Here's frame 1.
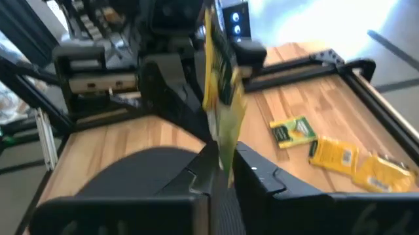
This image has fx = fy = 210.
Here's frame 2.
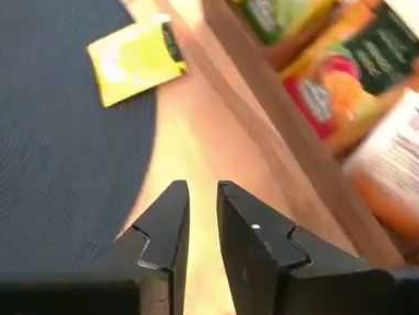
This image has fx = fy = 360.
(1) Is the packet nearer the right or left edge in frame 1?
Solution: right
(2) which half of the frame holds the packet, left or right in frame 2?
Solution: left
